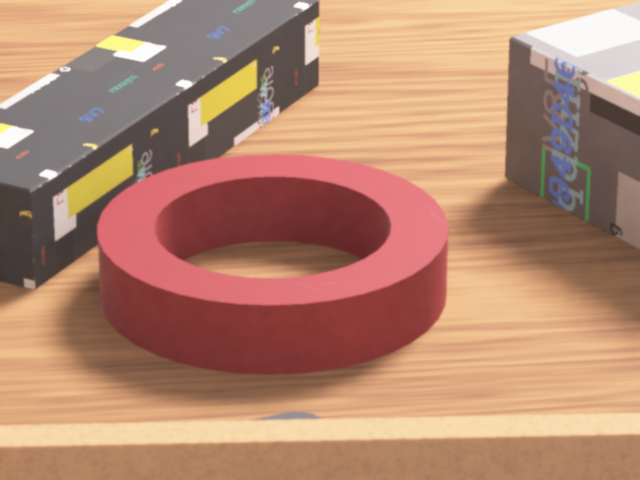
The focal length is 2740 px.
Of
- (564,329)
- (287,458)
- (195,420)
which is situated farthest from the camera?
(564,329)

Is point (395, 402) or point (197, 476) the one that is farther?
point (395, 402)

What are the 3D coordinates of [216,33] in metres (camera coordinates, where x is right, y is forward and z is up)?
(-0.038, 0.996, 0.075)

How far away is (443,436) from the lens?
22.14 inches

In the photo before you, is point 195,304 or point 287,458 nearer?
point 287,458

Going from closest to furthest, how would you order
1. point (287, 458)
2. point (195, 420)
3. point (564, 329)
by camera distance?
point (287, 458) → point (195, 420) → point (564, 329)

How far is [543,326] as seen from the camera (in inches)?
34.11

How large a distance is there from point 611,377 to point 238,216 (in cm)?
15.0

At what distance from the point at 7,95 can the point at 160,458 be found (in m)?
0.493

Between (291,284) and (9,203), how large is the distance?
0.335 feet

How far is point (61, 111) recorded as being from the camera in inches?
36.62

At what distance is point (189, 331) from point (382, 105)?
216 mm

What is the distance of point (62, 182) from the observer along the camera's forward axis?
2.916 feet

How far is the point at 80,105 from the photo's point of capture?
0.935 meters

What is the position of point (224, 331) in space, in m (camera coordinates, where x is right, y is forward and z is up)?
(-0.029, 0.833, -0.028)

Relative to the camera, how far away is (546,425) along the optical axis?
0.567 metres

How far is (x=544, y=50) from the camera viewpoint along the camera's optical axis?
93.3 cm

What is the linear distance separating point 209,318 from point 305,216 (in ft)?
0.310

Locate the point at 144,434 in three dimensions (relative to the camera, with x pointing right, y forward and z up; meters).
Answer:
(-0.036, 0.563, -0.040)

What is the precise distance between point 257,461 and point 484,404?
266 mm

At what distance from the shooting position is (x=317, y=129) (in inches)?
39.67

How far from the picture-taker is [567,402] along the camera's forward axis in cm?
82.2

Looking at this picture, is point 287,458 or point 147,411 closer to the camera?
point 287,458
